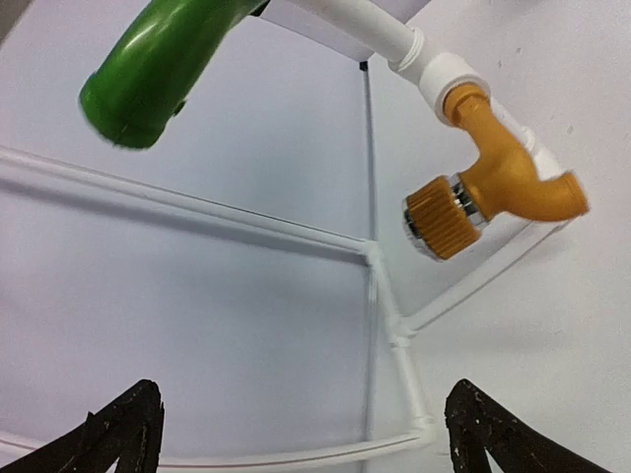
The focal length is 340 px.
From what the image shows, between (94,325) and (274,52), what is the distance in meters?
0.736

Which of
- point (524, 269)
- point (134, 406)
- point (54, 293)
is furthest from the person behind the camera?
point (54, 293)

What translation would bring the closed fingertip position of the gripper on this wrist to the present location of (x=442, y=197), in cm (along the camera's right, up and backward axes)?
(6.1, 6.7, -5.0)

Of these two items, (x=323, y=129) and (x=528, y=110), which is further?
(x=323, y=129)

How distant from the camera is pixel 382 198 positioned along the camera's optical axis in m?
0.720

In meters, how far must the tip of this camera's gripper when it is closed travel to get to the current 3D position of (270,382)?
0.527

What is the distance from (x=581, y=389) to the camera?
0.898ft

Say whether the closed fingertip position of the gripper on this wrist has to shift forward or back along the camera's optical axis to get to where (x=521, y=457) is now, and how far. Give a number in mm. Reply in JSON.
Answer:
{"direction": "back", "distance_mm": 42}

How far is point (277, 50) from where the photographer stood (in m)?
0.785

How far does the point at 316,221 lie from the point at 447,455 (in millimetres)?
514

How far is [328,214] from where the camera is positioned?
28.50 inches

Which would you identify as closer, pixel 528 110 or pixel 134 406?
pixel 134 406

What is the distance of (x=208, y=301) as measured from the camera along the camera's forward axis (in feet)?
1.810

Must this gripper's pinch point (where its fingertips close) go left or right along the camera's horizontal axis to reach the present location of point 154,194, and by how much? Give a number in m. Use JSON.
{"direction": "left", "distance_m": 0.242}

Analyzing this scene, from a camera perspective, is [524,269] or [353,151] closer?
[524,269]

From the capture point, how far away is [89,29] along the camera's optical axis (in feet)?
1.784

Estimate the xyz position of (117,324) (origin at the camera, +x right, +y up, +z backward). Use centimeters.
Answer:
(-30.4, -15.1, -46.7)

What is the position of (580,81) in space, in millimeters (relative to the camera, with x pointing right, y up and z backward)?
(385, 210, -331)

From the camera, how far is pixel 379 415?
579 millimetres

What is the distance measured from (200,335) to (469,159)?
1.781ft

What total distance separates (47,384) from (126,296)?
208 millimetres

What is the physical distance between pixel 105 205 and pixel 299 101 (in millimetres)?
502

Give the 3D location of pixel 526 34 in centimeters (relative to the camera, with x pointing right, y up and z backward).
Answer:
(37.0, 32.8, -41.4)

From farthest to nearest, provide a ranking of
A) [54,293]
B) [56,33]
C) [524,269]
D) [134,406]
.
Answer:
[56,33], [54,293], [524,269], [134,406]

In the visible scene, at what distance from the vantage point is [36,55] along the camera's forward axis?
473 millimetres

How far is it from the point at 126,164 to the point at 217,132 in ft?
0.638

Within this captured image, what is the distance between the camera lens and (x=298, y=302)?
633 mm
